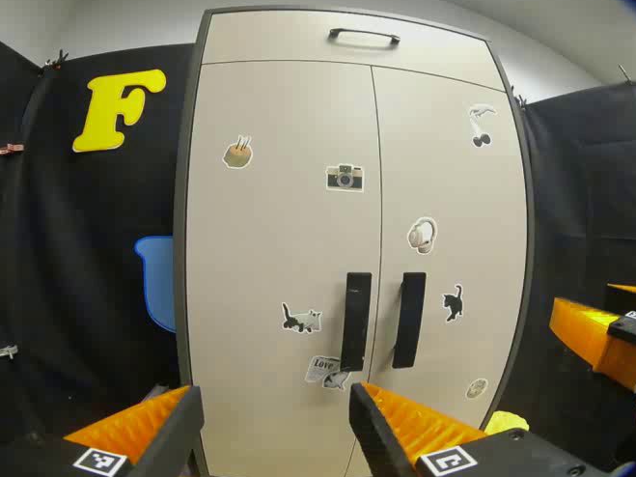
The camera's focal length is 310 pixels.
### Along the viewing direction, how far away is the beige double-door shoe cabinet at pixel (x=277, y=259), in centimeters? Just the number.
38.4

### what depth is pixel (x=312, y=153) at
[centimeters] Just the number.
38.7

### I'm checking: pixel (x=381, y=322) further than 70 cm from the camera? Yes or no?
No.

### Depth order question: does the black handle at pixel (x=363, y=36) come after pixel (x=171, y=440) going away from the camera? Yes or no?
Yes.

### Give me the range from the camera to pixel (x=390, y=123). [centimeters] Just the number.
39.8

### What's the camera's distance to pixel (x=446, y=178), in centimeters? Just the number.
40.3

